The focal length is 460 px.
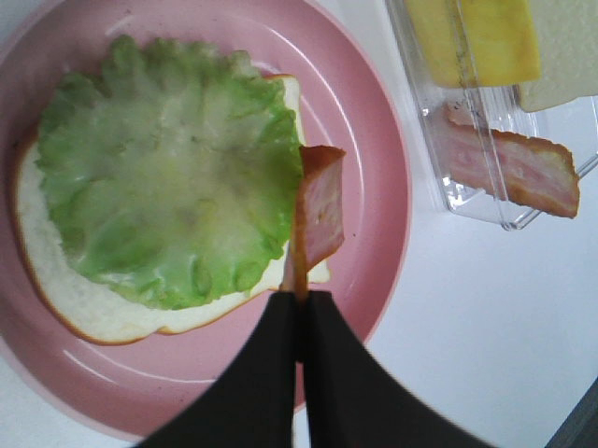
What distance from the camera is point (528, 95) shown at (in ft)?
1.13

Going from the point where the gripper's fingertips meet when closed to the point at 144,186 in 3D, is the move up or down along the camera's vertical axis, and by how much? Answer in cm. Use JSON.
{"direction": "up", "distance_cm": 3.9}

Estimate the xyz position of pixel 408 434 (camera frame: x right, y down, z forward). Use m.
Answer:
(0.015, 0.031, 0.061)

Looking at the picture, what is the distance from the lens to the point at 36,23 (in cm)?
16.1

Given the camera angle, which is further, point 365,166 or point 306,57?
point 365,166

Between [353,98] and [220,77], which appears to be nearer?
[220,77]

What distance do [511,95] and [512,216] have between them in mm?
118

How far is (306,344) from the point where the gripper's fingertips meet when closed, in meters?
0.02

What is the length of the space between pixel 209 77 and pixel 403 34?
0.15m

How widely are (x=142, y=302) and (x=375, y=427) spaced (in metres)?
0.14

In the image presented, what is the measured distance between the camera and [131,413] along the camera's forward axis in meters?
0.20

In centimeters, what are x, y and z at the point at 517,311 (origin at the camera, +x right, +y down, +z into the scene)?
(18.1, 8.9, 38.4)

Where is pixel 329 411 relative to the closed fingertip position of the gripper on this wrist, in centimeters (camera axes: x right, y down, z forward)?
(0.5, -0.1, -5.2)

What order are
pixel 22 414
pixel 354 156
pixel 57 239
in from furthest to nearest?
pixel 354 156
pixel 22 414
pixel 57 239

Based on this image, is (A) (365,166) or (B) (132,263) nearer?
(B) (132,263)

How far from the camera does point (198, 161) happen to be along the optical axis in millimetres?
192

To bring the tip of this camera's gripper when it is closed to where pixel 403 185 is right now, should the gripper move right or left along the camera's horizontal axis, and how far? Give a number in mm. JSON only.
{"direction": "right", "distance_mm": 59}

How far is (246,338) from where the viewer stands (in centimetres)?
24.0

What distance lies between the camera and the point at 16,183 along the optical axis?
16.7cm

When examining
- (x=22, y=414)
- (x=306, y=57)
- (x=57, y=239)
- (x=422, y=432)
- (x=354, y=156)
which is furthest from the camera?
(x=354, y=156)

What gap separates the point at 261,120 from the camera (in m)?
0.21

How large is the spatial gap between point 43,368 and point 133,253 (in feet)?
0.17

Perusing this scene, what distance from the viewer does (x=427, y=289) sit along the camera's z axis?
1.058 ft

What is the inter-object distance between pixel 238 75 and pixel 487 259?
251 millimetres

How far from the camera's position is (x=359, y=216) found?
0.27 meters

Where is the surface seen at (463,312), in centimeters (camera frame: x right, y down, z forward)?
(12.4, 8.1, 34.6)

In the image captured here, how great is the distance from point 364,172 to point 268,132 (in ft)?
0.26
